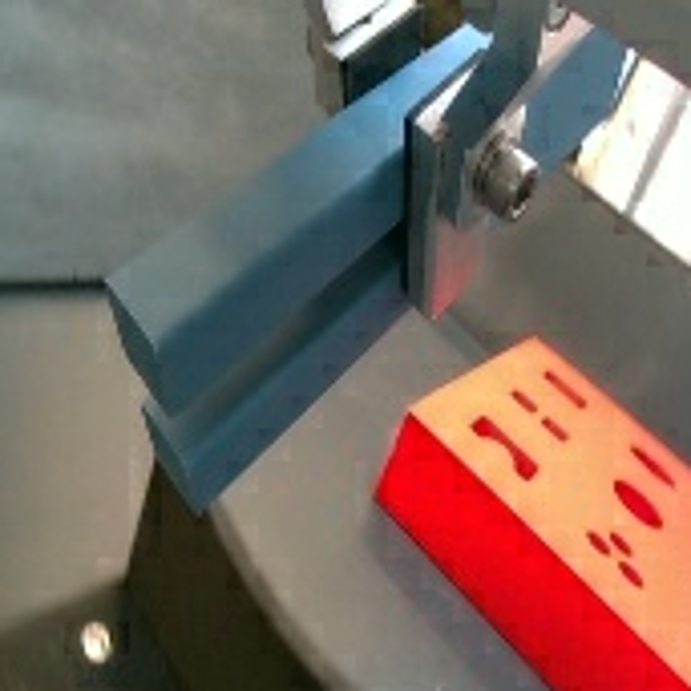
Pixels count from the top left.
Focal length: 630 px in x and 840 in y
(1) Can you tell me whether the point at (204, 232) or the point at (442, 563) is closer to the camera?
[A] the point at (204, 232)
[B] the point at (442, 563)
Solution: A
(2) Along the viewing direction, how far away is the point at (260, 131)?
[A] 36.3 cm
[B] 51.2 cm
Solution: B
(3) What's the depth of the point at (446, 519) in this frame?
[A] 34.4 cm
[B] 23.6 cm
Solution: A
